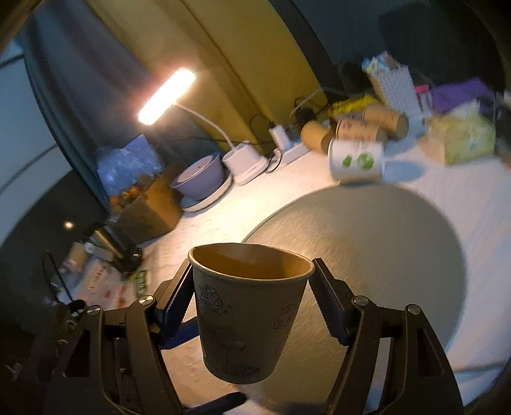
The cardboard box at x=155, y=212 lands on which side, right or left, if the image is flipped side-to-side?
right
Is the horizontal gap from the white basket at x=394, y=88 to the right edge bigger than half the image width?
no
